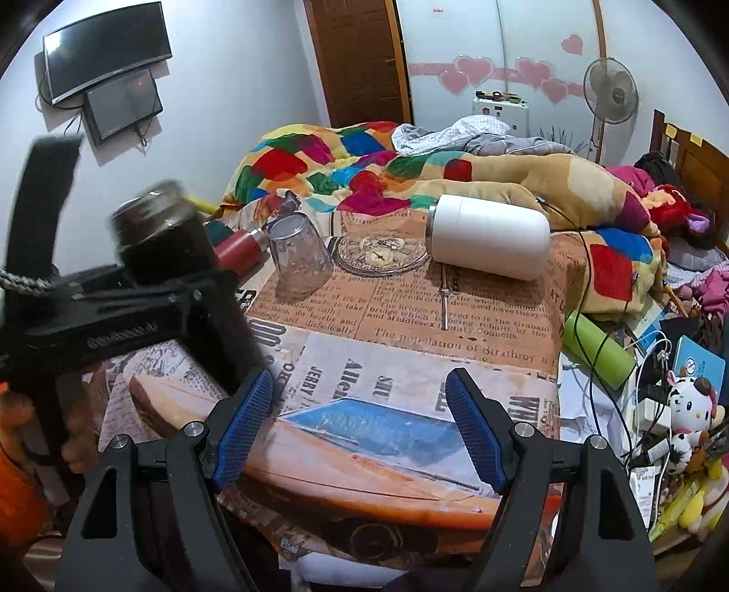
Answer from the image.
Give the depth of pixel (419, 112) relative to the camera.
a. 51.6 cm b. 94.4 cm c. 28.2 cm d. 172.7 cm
d. 172.7 cm
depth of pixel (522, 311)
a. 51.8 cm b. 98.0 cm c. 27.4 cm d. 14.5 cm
c. 27.4 cm
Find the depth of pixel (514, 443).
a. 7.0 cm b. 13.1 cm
a. 7.0 cm
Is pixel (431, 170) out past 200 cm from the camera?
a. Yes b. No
b. No
